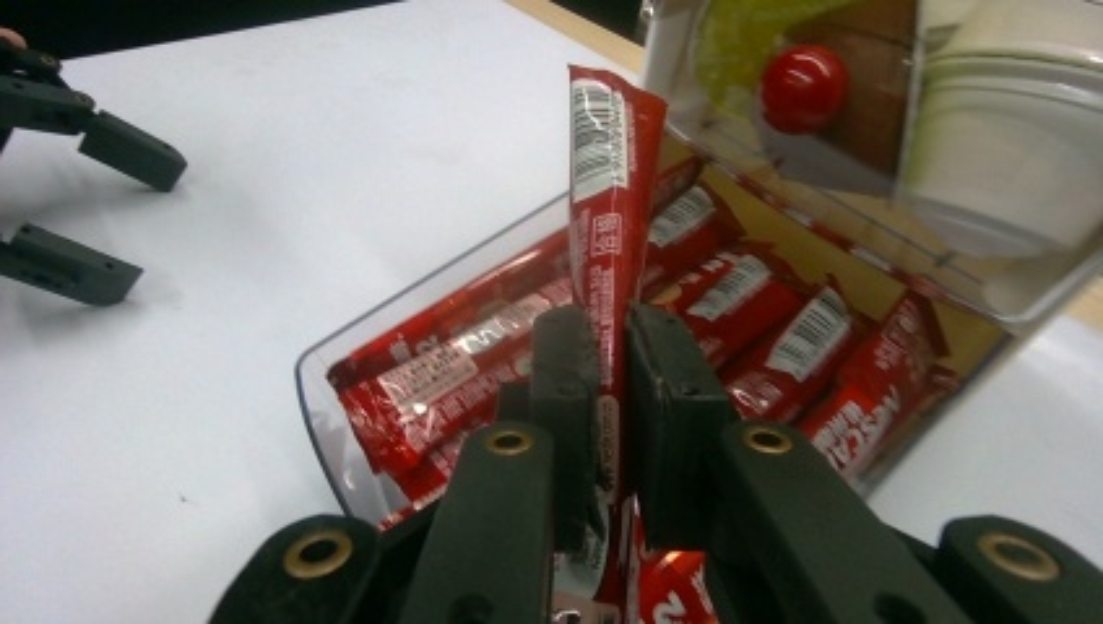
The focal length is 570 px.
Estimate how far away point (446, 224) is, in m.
0.293
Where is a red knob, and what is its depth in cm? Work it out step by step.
Position in the image: (805, 79)
Edges: (803, 45), (803, 133)
Span in pixels = 133 − 45 = 88 px
True span ≈ 1.8 cm
Distance from the camera = focal length × true span / span in pixels = 570 × 1.8 / 88 = 11.7 cm
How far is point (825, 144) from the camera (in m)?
0.130
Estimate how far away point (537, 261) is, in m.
0.181
